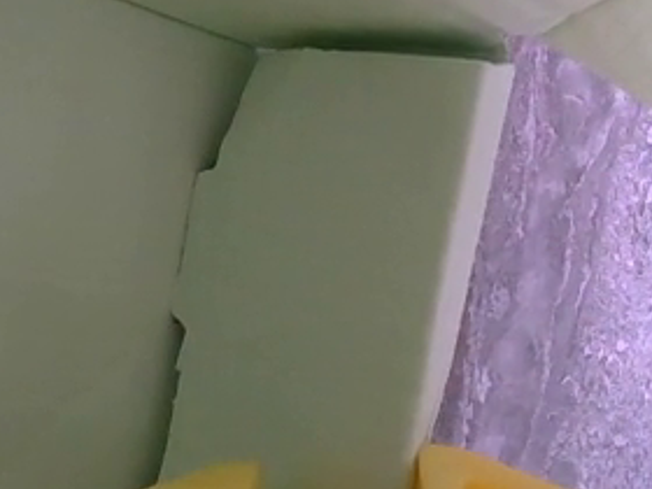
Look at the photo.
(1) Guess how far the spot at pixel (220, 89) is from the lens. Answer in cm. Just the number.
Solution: 11.0
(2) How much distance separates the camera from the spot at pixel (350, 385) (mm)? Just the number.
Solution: 91
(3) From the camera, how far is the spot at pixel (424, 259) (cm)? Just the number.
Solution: 8.6
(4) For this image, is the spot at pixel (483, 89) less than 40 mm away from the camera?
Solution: nope
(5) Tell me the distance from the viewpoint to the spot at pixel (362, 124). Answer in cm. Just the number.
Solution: 9.2
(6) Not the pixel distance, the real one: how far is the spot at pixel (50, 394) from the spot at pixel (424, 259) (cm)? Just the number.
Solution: 4.7
